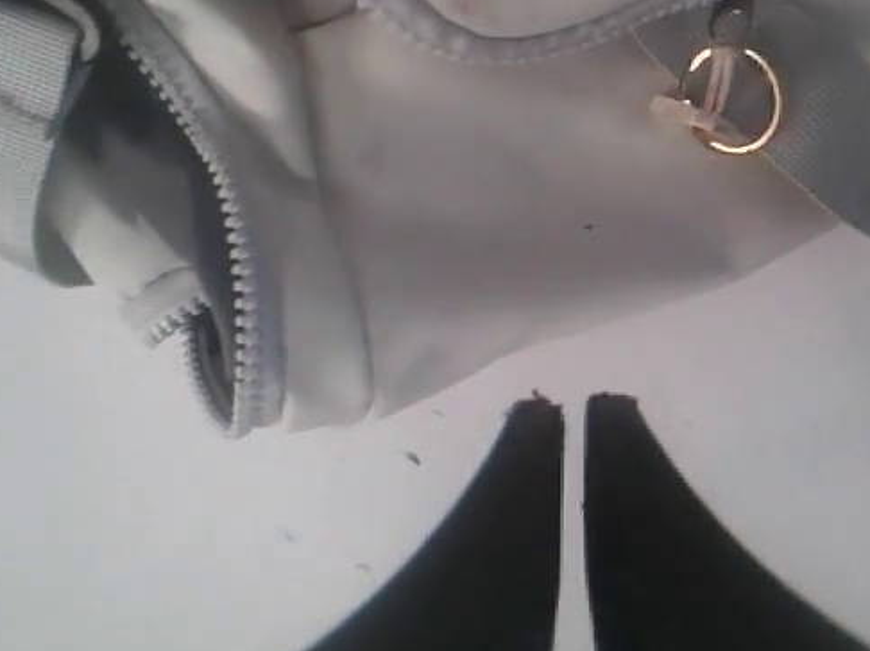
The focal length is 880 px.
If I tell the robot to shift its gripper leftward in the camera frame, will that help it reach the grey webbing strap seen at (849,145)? No.
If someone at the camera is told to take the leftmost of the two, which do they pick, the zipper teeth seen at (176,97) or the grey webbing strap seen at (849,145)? The zipper teeth.
